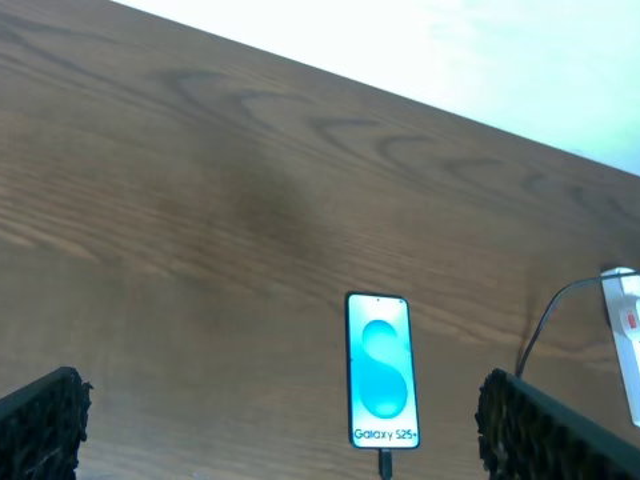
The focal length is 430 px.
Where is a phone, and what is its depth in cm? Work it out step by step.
Location: (383, 392)
Opposite edges: (377, 293), (385, 448)
Size in pixels = sqrt((385 - 377)^2 + (448 - 293)^2) = 155 px
Actual size ≈ 16.0 cm
Depth = focal length * actual size / size in pixels = 430 * 16.0 / 155 = 44.4 cm
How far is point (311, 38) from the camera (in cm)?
58.4
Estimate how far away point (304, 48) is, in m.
0.601
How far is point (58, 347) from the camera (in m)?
0.391
